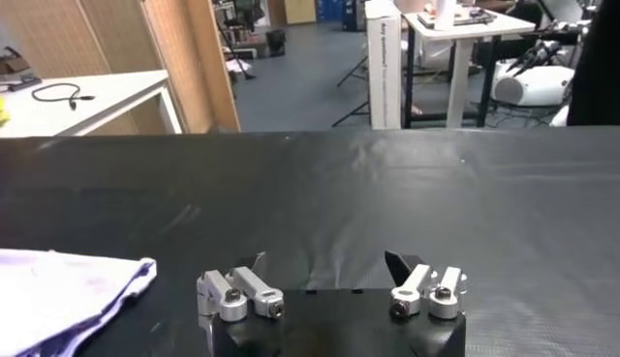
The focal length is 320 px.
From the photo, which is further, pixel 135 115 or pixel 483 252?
pixel 135 115

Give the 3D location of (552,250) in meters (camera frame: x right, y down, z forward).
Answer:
(0.231, 0.064, 0.303)

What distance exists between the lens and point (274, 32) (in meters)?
4.803

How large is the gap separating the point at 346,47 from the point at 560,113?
3.540 meters

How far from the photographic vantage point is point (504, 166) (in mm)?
423

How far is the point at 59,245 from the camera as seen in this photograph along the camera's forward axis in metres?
0.399

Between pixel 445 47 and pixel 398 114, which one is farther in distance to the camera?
pixel 445 47

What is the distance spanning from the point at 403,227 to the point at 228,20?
557.5cm

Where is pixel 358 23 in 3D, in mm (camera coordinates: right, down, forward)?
(849, -2899, 5757)

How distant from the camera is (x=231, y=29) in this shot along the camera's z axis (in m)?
5.128

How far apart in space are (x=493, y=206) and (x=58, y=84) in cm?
149.1

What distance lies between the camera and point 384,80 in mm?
1172

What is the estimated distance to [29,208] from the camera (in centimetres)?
48.3

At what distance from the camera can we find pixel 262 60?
466.4cm

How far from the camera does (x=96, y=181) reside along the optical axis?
524mm

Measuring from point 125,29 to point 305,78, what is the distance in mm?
2141

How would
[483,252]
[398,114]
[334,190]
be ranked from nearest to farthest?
[483,252], [334,190], [398,114]

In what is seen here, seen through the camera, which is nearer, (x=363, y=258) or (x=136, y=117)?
(x=363, y=258)

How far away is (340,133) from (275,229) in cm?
25.1

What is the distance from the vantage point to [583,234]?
0.314 meters

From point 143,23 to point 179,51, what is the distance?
29.8cm

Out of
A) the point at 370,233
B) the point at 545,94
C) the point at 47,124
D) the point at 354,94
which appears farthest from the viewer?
the point at 354,94

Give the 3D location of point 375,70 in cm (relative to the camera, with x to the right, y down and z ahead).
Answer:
(23.0, -41.2, 115.6)
